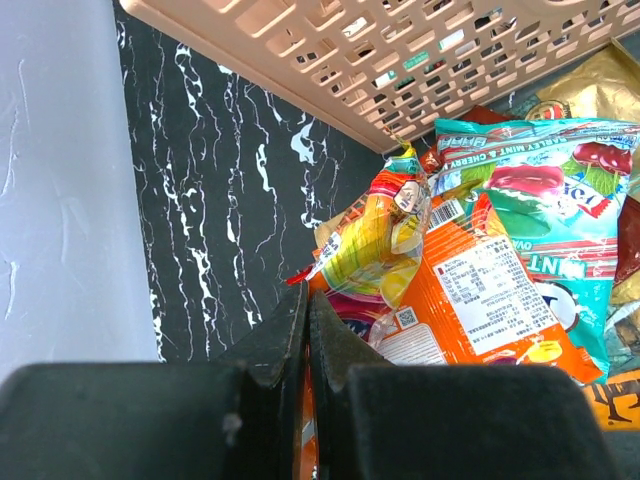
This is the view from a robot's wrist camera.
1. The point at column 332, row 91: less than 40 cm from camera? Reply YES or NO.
YES
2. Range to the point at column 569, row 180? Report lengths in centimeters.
Its depth is about 24.1 cm.
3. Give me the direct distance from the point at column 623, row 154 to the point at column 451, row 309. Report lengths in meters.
Estimated: 0.142 m.
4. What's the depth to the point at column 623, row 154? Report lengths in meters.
Maybe 0.238 m.
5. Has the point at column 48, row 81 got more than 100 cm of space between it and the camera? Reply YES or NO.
NO
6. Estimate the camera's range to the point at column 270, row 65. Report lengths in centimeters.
Its depth is about 17.9 cm.
